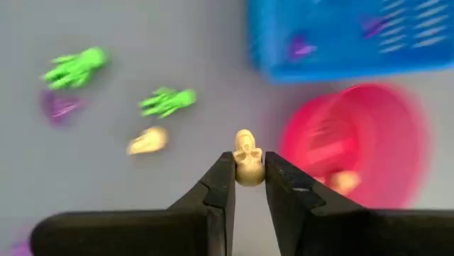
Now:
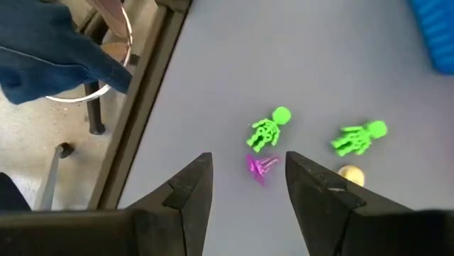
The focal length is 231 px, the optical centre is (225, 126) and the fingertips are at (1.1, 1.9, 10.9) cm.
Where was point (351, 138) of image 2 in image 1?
[157, 99]
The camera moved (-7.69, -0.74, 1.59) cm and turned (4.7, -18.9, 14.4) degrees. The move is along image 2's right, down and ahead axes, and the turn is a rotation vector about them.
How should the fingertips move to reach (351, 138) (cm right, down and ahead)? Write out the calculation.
In image 1: (157, 99)
Lens distortion: small
Without the rotation = (157, 99) rotated by (-4.7, 18.9, -14.4) degrees = (232, 126)
Shift in x = 232 - 351 = -119 px
Pixels from centre = 232 - 225 = 7 px
Depth = (focal length * move right - pixels from centre * move ahead) / shift = (231 * (-7.69) - 7 * 1.59) / (-119) = (-1776.39 - 11.13) / (-119) = -1787.52 / (-119) = 15.0 cm
Right of the camera = (x - centre x) * depth / focal length = (351 - 225) * 15.0 / 231 = 8.2 cm
Down from the camera = (y - centre y) * depth / focal length = (138 - 126) * 15.0 / 231 = 0.8 cm
Offset = (right, down, depth) - fingertips = (8.2, 0.8, 15.0) - (1.1, 1.9, 10.9) = (7.1, -1.1, 4.1) cm
If I closed now, would that point be between the fingertips? no
